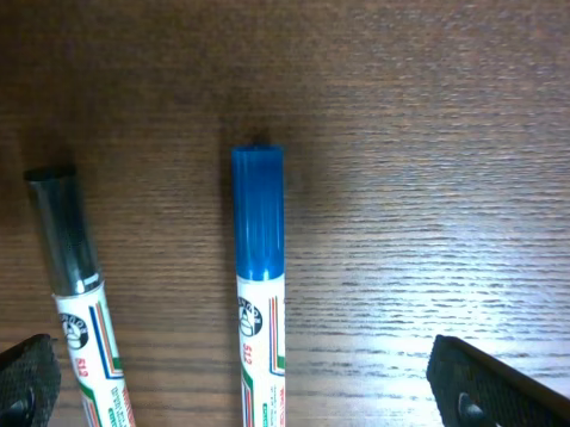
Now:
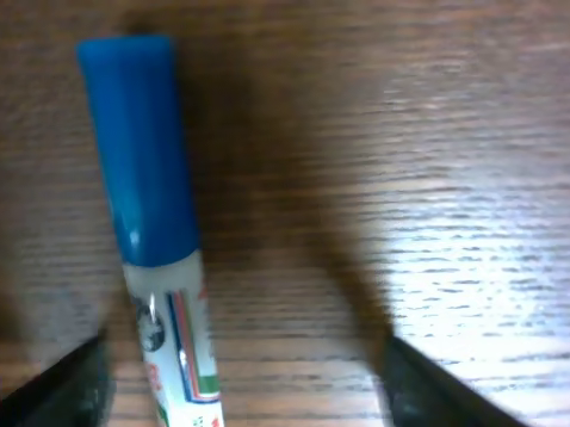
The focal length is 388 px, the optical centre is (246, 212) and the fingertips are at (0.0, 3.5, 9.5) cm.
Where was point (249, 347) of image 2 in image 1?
[305, 341]
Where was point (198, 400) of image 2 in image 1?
[275, 372]
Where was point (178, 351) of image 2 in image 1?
[269, 337]
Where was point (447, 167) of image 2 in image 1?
[442, 225]
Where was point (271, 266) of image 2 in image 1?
[325, 284]
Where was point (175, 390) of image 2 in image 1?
[262, 364]
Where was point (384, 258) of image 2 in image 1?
[400, 281]
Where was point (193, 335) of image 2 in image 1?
[278, 328]
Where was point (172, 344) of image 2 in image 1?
[266, 332]
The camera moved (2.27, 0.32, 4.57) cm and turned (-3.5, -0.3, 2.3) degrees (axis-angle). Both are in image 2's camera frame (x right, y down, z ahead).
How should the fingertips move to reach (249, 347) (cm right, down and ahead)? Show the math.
Same point in image 1: (305, 341)
Lens distortion: small
Corrected for the turn = (305, 341) rotated by (3.5, 0.3, -2.3) degrees = (311, 313)
Shift in x = 311 - 249 = 62 px
Pixels from centre = 311 - 246 = 65 px
Depth = (focal length * move right - pixels from centre * move ahead) / shift = (388 * 2.27 - 65 * 4.57) / 62 = (880.76 - 297.05) / 62 = 583.71 / 62 = 9.4 cm
Right of the camera = (x - centre x) * depth / focal length = (249 - 246) * 9.4 / 388 = 0.1 cm
Down from the camera = (y - centre y) * depth / focal length = (347 - 212) * 9.4 / 388 = 3.3 cm
Offset = (right, down, depth) - fingertips = (0.1, 3.3, 9.4) - (0.0, 3.5, 9.5) = (0.1, -0.2, -0.1) cm
Between the fingers? yes
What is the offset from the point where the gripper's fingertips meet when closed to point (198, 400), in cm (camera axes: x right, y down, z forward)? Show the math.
Same point in image 1: (275, 372)
Lens distortion: small
Corrected for the turn = (275, 372) rotated by (3.5, 0.3, -2.3) degrees = (282, 344)
Shift in x = 282 - 198 = 84 px
Pixels from centre = 282 - 246 = 36 px
Depth = (focal length * move right - pixels from centre * move ahead) / shift = (388 * 2.27 - 36 * 4.57) / 84 = (880.76 - 164.52) / 84 = 716.24 / 84 = 8.5 cm
Right of the camera = (x - centre x) * depth / focal length = (198 - 246) * 8.5 / 388 = -1.1 cm
Down from the camera = (y - centre y) * depth / focal length = (400 - 212) * 8.5 / 388 = 4.1 cm
Offset = (right, down, depth) - fingertips = (-1.1, 4.1, 8.5) - (0.0, 3.5, 9.5) = (-1.1, 0.6, -1.0) cm
Between the fingers? yes
